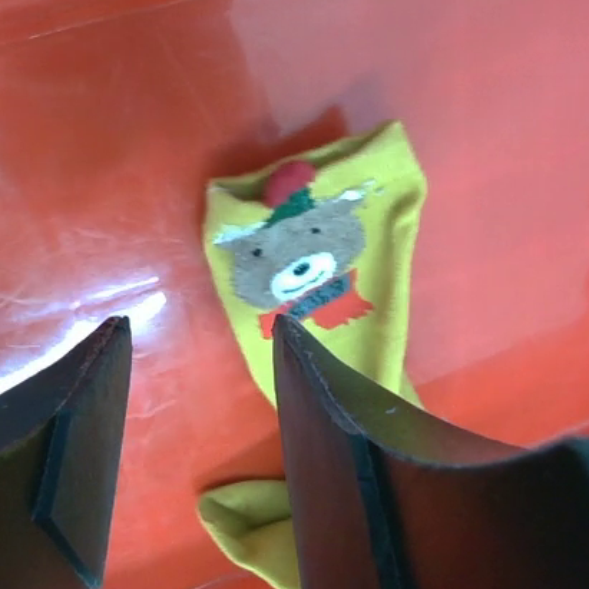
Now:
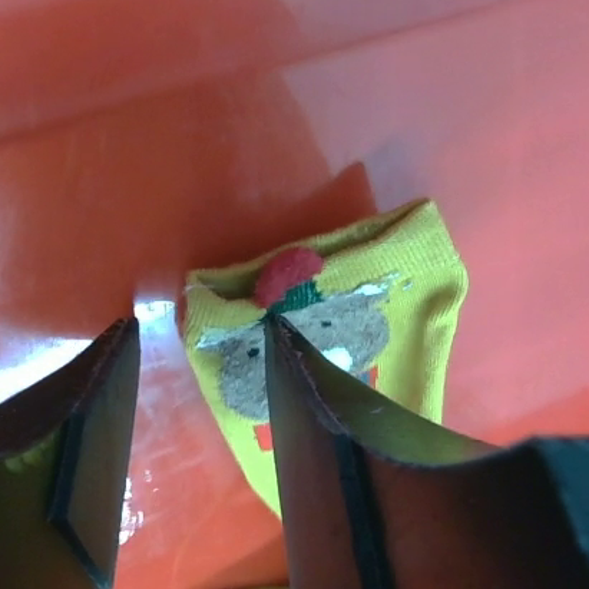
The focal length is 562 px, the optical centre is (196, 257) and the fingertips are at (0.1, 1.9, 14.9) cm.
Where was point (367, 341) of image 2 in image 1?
[348, 247]
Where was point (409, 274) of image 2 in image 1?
[382, 181]
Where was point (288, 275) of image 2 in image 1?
[289, 183]
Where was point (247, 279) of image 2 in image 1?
[256, 185]
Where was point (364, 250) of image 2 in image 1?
[347, 161]
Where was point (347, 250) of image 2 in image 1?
[334, 162]
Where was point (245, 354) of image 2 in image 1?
[251, 253]
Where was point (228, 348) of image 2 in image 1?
[238, 247]
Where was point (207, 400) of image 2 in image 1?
[219, 291]
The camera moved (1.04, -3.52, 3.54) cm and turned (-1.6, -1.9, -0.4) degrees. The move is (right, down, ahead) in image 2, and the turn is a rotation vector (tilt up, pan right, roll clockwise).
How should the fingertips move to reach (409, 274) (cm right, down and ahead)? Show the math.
In image 1: (382, 181)
Lens distortion: small
Without the rotation = (382, 181) rotated by (1.6, 1.9, 0.4) degrees = (404, 165)
Parallax in y = 165 − 274 = -109 px
Pixels from centre = 165 − 257 = -92 px
Depth = (focal length × move down − pixels from centre × move ahead) / parallax = (562 × (-3.52) − (-92) × 3.54) / (-109) = (-1978.24 − (-325.68)) / (-109) = -1652.56 / (-109) = 15.2 cm
Right of the camera = (x − centre x) × depth / focal length = (409 − 196) × 15.2 / 562 = 5.8 cm
Down from the camera = (y − centre y) × depth / focal length = (274 − 257) × 15.2 / 562 = 0.5 cm
Offset = (right, down, depth) − fingertips = (5.8, 0.5, 15.2) − (0.1, 1.9, 14.9) = (5.7, -1.4, 0.3) cm
Would closing now pinch that exact spot? no
